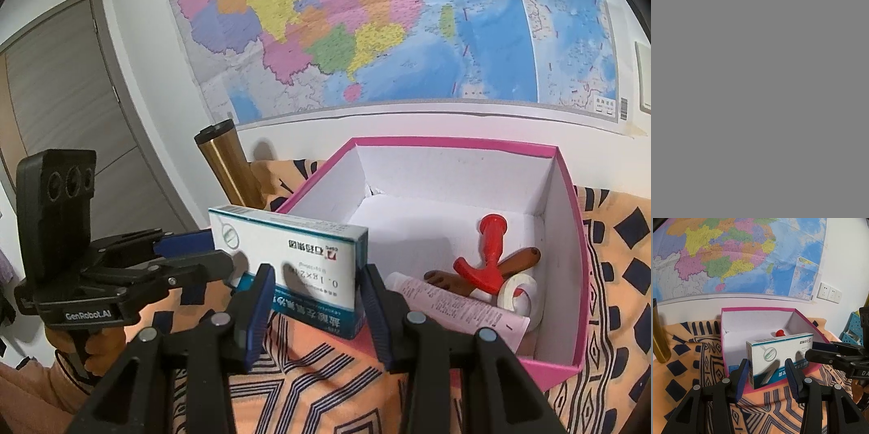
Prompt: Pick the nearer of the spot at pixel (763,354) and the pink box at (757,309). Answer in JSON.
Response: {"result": "spot at pixel (763,354)"}

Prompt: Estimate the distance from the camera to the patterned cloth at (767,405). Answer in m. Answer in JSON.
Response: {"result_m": 0.174}

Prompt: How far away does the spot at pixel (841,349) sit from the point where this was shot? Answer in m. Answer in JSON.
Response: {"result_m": 0.145}

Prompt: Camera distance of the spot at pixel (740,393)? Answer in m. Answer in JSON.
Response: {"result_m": 0.070}

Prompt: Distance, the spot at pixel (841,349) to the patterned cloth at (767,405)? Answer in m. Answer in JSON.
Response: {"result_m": 0.196}

